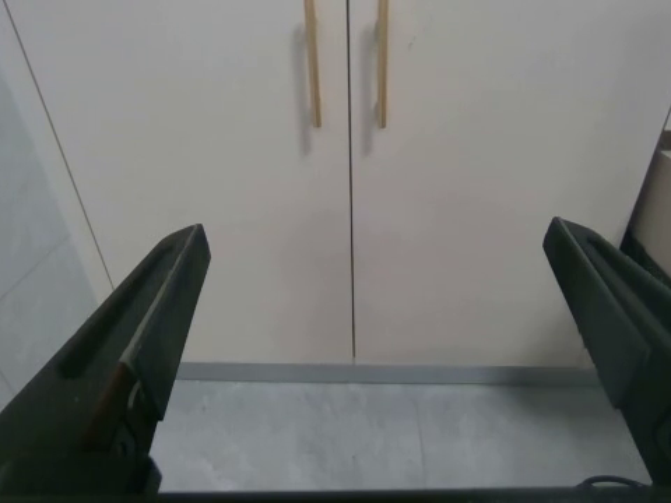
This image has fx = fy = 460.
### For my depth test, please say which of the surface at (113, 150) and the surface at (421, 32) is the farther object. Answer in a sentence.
That would be the surface at (113, 150).

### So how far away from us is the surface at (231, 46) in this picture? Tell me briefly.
0.548 m or so.

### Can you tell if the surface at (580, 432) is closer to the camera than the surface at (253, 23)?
no

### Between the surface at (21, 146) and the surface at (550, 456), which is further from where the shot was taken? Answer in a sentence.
The surface at (550, 456) sits farther back.

